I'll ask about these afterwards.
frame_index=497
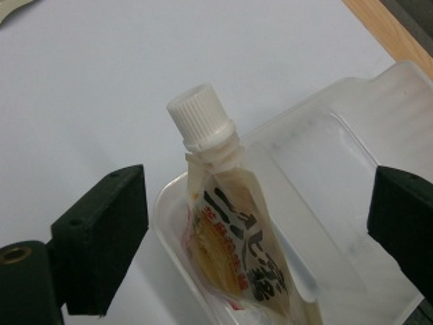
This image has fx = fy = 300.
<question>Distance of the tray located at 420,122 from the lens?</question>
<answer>Looks like 9.5 inches.</answer>
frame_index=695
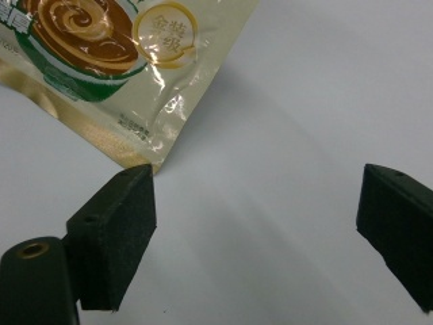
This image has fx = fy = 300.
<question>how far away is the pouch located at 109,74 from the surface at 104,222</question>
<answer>They're about 4.3 inches apart.</answer>
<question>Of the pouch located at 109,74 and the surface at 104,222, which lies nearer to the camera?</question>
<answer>Should be the surface at 104,222.</answer>
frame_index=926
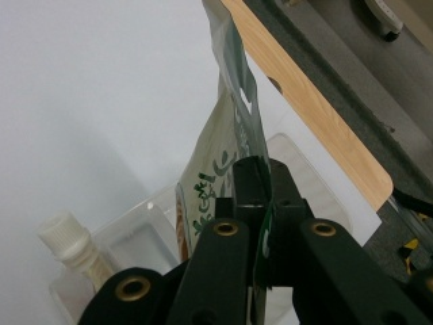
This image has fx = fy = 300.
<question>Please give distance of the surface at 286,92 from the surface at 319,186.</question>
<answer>About 8.5 inches apart.</answer>
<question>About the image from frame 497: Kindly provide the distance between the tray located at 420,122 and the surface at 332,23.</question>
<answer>6.9 inches</answer>
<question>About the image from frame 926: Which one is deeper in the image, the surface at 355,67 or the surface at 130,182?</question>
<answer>Looks like the surface at 355,67.</answer>
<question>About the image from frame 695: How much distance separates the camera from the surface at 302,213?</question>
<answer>Its depth is about 5.7 inches.</answer>
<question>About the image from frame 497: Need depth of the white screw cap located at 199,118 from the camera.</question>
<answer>That's 3.7 inches.</answer>
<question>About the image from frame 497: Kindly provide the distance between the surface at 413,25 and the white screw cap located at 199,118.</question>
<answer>Best guess: 63.6 inches.</answer>
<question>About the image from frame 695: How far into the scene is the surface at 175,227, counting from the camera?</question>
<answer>The depth is 5.3 inches.</answer>
